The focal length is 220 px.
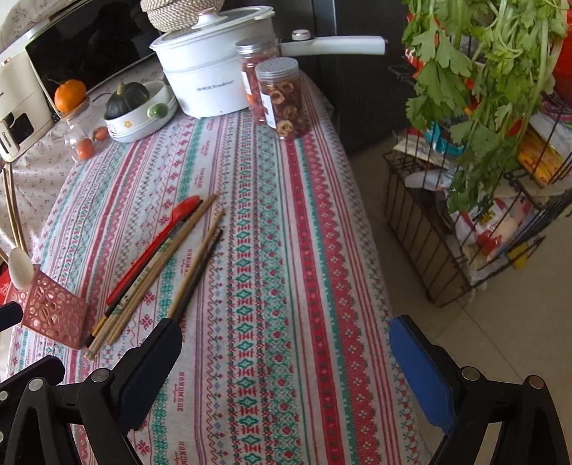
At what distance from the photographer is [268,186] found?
0.340m

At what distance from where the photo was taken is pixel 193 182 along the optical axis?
368mm

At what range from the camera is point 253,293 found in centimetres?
26.1

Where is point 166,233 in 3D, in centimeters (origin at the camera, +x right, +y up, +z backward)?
(-15.8, 0.9, -31.9)

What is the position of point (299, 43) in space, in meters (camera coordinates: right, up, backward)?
(0.024, 0.363, -0.386)

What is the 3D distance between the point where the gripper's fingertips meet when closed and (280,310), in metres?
0.119

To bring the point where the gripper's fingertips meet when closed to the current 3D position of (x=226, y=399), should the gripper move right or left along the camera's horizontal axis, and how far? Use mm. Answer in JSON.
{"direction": "left", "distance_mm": 55}

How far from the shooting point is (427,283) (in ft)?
1.617

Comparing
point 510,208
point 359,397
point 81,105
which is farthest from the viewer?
point 81,105

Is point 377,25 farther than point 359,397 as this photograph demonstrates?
Yes

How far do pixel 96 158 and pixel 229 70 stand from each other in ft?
1.217

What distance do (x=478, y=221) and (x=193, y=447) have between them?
0.423 m

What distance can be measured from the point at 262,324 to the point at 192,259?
0.387 feet

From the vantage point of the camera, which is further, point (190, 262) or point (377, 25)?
point (377, 25)

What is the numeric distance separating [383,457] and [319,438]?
0.060 meters

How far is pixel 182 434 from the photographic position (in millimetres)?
181

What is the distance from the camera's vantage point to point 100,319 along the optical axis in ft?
0.846

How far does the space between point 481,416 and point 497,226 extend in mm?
318

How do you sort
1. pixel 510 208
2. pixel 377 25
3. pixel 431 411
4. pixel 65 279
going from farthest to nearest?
pixel 377 25 > pixel 65 279 > pixel 510 208 > pixel 431 411

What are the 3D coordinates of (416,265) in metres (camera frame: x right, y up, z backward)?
(0.278, -0.055, -0.518)

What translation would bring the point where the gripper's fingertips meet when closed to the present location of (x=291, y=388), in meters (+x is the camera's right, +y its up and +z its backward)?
(0.002, -0.090, -0.071)

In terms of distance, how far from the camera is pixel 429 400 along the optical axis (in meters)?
0.067

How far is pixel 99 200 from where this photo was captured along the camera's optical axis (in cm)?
38.6

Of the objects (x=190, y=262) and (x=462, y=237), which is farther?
(x=462, y=237)

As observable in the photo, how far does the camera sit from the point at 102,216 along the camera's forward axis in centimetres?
36.2

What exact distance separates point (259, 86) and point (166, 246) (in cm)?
25.4

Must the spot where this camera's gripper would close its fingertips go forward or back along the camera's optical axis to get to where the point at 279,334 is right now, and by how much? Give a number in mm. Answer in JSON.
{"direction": "forward", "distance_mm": 100}
